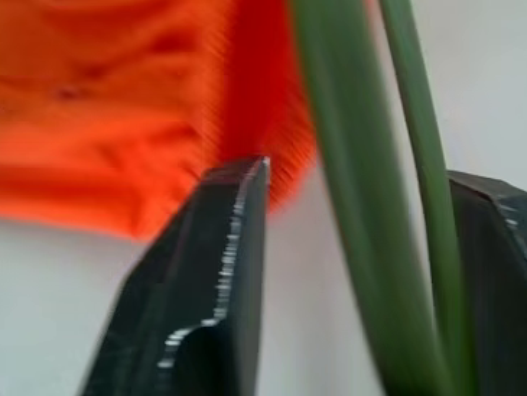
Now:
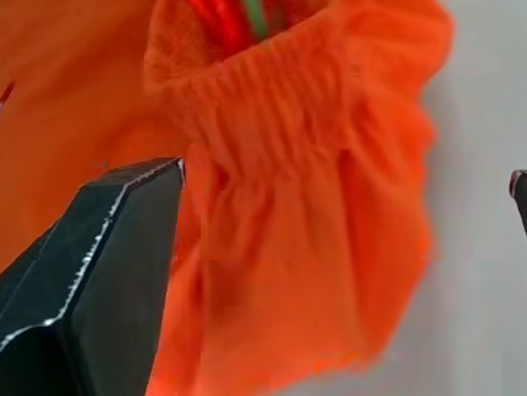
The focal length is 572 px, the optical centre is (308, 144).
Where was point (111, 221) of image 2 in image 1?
on the gripper
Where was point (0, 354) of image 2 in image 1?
on the gripper
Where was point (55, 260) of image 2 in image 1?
on the gripper
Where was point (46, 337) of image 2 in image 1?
on the gripper
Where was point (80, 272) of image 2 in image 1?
on the gripper
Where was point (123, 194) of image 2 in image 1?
on the gripper
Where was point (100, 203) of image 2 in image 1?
on the gripper
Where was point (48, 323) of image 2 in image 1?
on the gripper
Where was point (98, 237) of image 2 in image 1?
on the gripper
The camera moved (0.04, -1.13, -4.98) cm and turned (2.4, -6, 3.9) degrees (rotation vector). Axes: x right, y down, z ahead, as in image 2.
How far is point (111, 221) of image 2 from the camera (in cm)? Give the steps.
Match in image 1: it moves with the camera, so can't triangulate
Estimated depth ≈ 7.0 cm
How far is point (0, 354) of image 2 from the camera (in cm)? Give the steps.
Match in image 1: it moves with the camera, so can't triangulate
Estimated depth ≈ 5.4 cm
